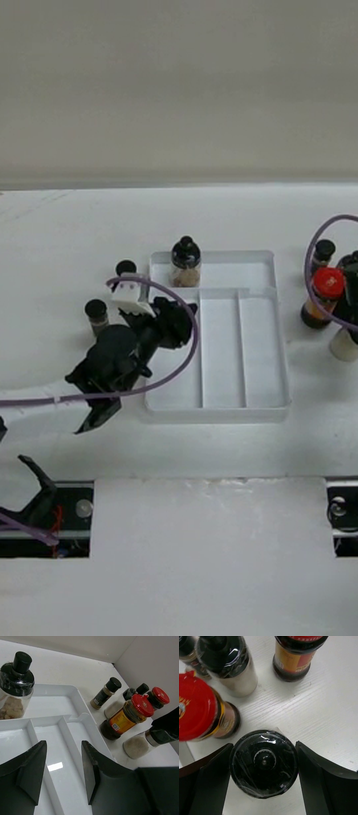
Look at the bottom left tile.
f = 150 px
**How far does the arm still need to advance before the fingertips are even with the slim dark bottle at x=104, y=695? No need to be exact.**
11 inches.

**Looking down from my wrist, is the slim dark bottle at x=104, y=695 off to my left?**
No.

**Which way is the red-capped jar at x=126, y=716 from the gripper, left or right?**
Right.

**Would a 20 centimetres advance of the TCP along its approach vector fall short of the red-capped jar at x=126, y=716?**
No.

